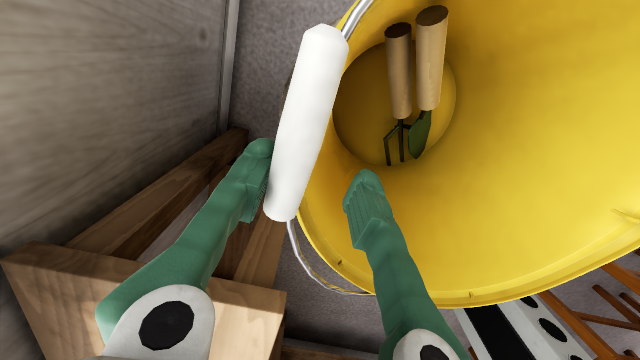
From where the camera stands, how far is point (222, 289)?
274 mm

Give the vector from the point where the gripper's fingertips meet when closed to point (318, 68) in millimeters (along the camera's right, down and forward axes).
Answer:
(4, -39, -51)

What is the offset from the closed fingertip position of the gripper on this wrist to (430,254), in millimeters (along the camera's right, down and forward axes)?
(130, 87, 130)

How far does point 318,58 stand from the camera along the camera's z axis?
3.27 inches

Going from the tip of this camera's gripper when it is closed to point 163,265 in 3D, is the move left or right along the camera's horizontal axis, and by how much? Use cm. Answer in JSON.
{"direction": "left", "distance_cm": 3.5}

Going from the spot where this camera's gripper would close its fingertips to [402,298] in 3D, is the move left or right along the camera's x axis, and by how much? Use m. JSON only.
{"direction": "right", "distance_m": 0.032}

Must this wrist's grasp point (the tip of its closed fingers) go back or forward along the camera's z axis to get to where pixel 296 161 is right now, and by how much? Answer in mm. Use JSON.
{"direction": "back", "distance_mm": 36}

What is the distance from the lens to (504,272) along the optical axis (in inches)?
8.97

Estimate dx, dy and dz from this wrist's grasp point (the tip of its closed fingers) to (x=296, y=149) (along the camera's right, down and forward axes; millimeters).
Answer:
(-6, -11, -38)

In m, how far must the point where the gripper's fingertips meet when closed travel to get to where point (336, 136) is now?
0.28

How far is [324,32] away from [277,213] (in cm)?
7.9

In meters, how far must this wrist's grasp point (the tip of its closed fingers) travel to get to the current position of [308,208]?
0.06

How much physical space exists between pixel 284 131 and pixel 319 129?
15mm

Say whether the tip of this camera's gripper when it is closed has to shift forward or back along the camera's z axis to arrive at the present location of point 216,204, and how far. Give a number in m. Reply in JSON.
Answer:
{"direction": "back", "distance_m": 0.053}

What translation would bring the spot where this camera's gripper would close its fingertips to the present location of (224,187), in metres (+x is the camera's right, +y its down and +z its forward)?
(-0.033, 0.004, -0.046)

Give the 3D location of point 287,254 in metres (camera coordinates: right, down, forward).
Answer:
(-0.155, 0.356, 1.111)

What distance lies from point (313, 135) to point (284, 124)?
1.3 centimetres

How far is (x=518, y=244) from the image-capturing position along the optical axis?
0.778 feet

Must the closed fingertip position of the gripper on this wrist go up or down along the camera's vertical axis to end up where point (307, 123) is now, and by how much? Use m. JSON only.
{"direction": "up", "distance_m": 0.021}

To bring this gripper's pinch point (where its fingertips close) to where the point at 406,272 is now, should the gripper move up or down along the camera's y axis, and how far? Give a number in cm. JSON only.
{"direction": "down", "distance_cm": 3.5}
